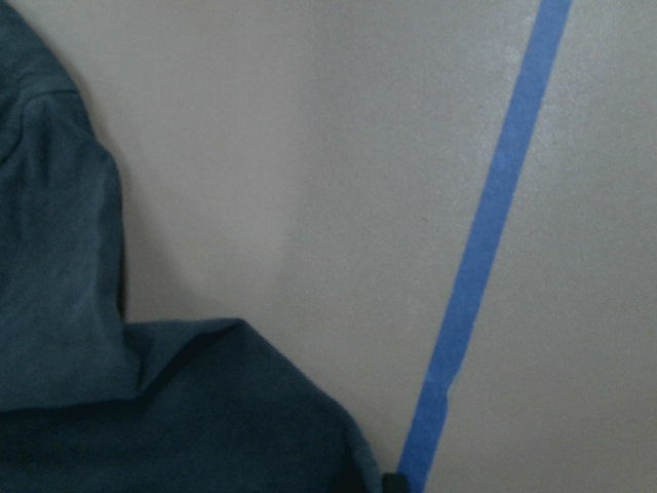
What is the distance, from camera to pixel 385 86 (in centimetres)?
17.1

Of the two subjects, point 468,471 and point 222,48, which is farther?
point 222,48

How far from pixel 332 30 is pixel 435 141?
0.057 meters

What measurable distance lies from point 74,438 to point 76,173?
0.094m

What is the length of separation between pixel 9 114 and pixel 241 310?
11.4 cm

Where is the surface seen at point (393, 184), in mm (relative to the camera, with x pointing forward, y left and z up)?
(166, -22, 21)

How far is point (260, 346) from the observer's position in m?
0.162

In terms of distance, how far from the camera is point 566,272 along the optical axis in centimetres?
15.7

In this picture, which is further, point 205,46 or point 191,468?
point 205,46

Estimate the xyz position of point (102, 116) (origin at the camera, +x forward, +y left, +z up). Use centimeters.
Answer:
(18.1, 8.7, 4.9)

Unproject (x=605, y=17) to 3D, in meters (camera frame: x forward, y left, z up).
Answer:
(0.165, -0.096, 0.079)

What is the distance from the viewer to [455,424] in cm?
15.5

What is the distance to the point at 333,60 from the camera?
0.174 m

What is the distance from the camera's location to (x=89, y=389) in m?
0.155

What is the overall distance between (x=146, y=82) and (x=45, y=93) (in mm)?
38

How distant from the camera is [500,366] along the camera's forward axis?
15.6 centimetres

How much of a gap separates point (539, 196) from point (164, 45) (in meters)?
0.149

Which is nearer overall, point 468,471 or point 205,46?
point 468,471

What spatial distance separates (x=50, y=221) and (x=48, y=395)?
0.063 m

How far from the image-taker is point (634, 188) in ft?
0.517

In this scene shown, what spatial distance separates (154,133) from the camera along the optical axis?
0.584ft
